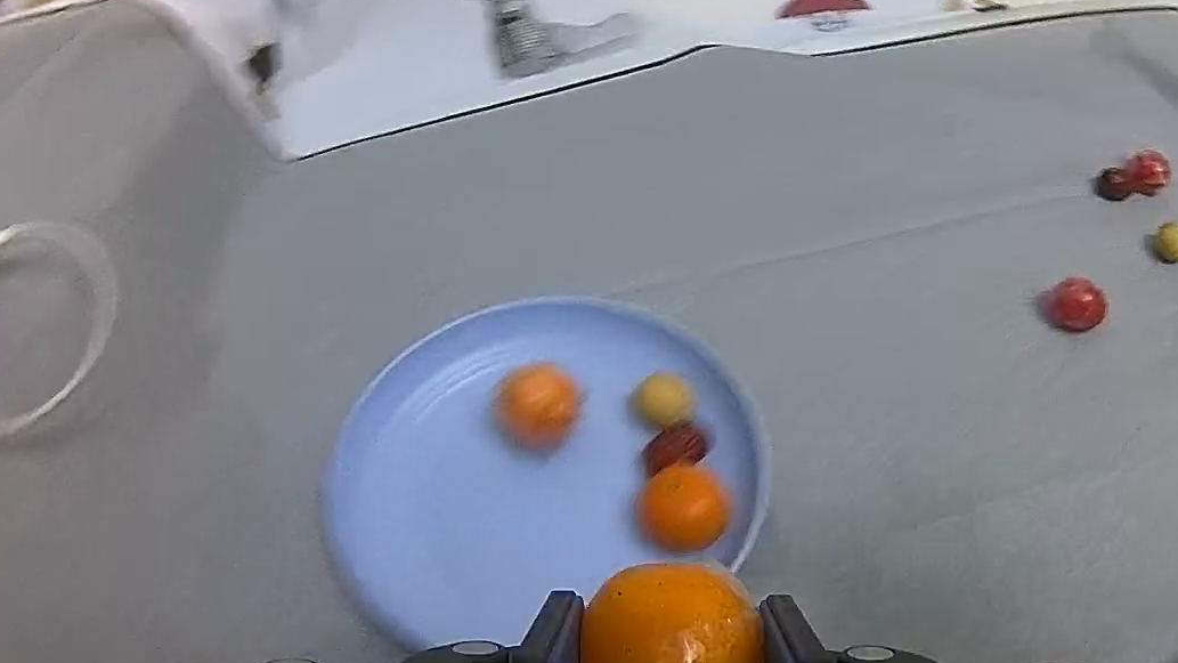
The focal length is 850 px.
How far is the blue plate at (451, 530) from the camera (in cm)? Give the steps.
Real size ≈ 19.8 cm
Edges: (327, 535), (743, 394)
Size in pixels = √((743 - 327)² + (535 - 394)²) = 439 px
Depth = focal length × real size / size in pixels = 850 × 19.8 / 439 = 38.3 cm
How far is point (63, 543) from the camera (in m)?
0.26
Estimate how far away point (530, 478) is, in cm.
38.3
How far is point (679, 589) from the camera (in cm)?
13.3
